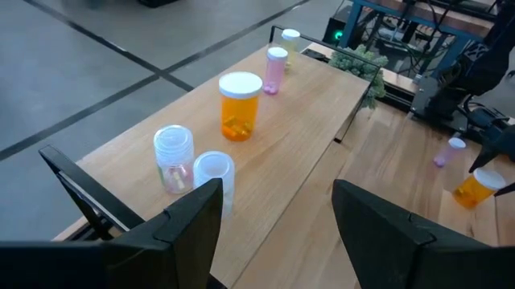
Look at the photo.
Input: Would an on-camera flash light the white round cap near <240, 83> more strongly than the pale yellow bottle near <290, 35>?
Output: Yes
Input: If the white round cap near <240, 83> is ranked as less distant from the camera than the pale yellow bottle near <290, 35>, is that ranking correct or wrong?
Output: Correct
